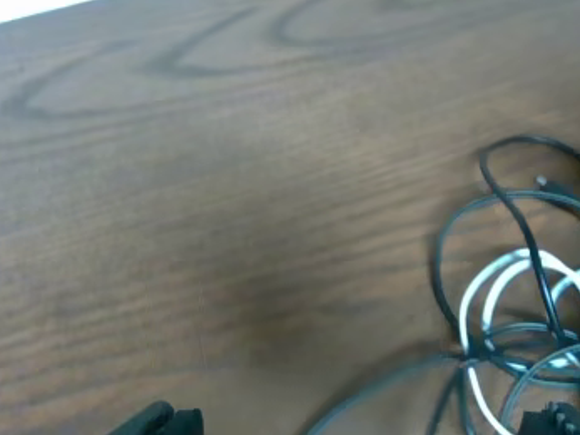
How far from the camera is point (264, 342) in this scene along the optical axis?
12.73 inches

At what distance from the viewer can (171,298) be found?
0.343 m

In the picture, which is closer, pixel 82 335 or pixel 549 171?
pixel 82 335

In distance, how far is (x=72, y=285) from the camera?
35.4cm

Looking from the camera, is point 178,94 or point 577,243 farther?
point 178,94

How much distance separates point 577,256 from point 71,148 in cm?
35.8

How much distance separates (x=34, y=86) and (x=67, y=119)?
0.046m

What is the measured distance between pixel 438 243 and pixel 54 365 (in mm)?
242

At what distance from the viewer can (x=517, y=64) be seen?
16.63 inches

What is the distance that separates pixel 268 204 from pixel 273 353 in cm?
10.3

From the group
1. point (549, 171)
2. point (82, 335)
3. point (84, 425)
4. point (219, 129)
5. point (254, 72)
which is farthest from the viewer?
point (254, 72)

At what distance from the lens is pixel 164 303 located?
0.342 m

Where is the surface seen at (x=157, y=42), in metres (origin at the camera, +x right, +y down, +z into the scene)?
(-0.105, -0.141, 0.462)

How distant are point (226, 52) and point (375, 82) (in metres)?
0.122

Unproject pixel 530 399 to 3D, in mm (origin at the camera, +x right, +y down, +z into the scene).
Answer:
(137, 103, 290)

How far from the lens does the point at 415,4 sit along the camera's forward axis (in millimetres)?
466

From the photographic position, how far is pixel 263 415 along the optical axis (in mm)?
302

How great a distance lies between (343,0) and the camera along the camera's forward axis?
47.4 centimetres

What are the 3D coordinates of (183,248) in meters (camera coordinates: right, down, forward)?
(-0.067, 0.020, 0.361)

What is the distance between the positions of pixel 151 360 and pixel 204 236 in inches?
3.33

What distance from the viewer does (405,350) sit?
1.025 ft

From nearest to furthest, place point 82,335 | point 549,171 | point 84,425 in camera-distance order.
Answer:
point 84,425
point 82,335
point 549,171

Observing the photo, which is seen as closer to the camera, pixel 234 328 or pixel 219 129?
pixel 234 328
